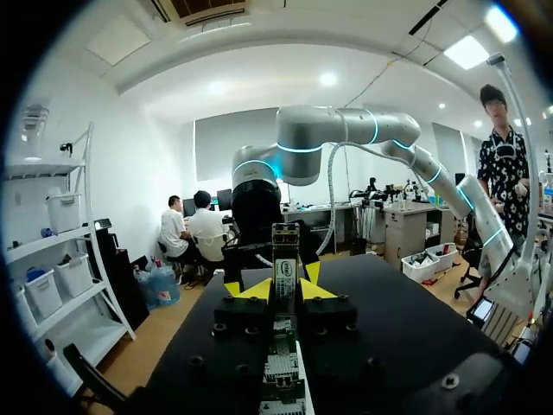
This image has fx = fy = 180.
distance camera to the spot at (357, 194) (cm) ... 241.6
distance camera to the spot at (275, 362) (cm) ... 18.4
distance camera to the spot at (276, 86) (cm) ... 222.5
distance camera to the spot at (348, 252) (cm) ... 272.4
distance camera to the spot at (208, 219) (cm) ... 195.4
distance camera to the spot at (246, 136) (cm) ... 291.8
